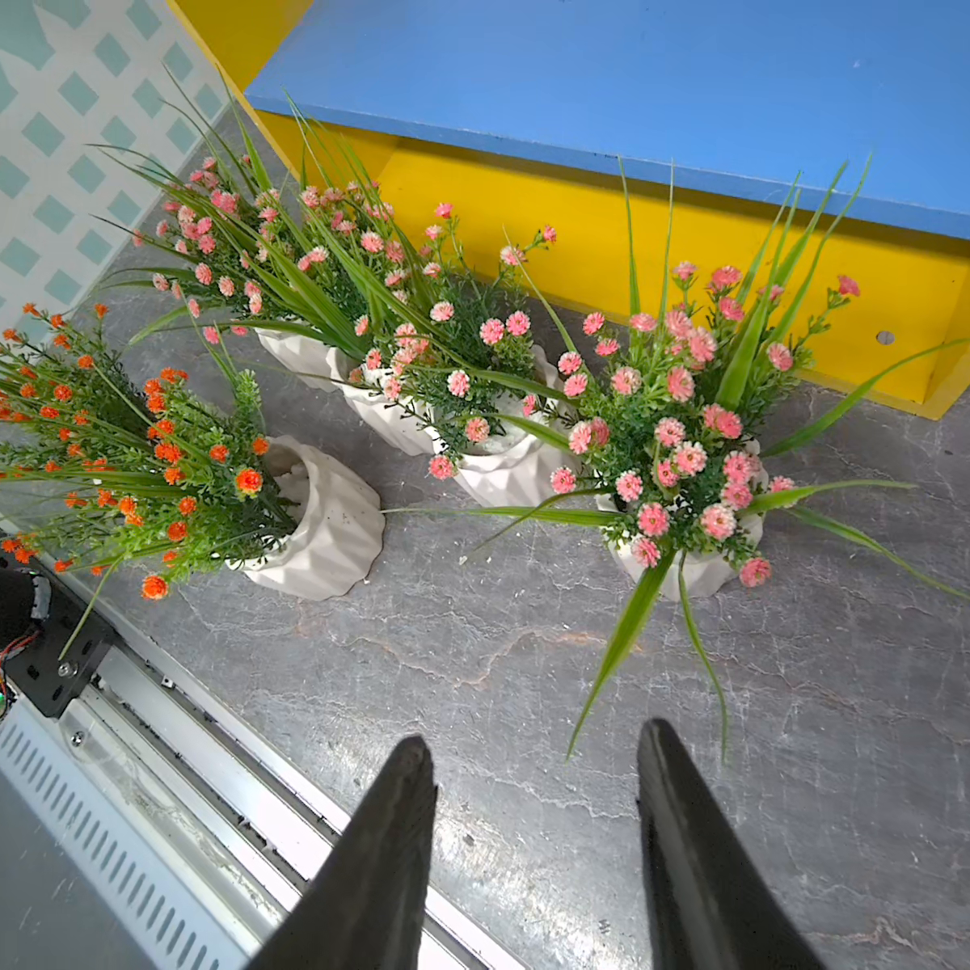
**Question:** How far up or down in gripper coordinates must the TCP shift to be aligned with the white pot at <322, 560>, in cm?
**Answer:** down: 11.6cm

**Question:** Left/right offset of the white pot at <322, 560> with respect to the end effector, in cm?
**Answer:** left: 13.1cm

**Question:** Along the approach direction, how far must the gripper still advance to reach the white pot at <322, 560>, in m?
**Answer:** 0.224m

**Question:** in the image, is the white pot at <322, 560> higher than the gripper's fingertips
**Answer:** yes

